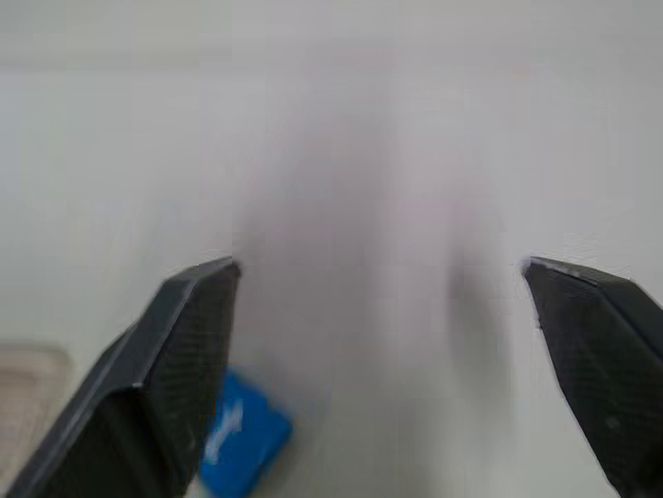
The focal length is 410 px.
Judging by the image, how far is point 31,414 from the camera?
0.14m

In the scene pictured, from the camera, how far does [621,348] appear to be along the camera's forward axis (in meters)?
0.07

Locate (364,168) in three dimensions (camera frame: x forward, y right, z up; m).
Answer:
(0.172, 0.016, 0.034)

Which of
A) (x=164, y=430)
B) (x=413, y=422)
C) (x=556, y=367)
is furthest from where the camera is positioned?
(x=413, y=422)

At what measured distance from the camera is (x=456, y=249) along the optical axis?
5.90 inches

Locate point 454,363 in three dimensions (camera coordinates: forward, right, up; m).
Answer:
(0.131, 0.041, -0.037)

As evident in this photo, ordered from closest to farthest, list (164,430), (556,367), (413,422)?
(164,430)
(556,367)
(413,422)

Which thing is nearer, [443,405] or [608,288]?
[608,288]

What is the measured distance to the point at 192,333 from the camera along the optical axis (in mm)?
70

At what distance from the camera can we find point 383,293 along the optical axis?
0.15 metres

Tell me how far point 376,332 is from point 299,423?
0.04 meters

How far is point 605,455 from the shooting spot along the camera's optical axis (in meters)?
0.07

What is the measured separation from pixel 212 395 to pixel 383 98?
0.501ft

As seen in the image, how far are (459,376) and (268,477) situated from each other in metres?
0.07

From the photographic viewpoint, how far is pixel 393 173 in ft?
0.55

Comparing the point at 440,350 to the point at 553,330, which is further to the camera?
the point at 440,350

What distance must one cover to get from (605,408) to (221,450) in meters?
0.10

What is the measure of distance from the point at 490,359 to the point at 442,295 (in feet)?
0.09

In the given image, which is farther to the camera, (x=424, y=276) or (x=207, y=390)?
(x=424, y=276)

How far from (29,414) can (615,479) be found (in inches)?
6.67

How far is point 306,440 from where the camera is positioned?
12.3cm

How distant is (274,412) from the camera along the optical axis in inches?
4.87

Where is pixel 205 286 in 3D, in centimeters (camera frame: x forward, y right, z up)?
(7.8, -2.3, -0.7)
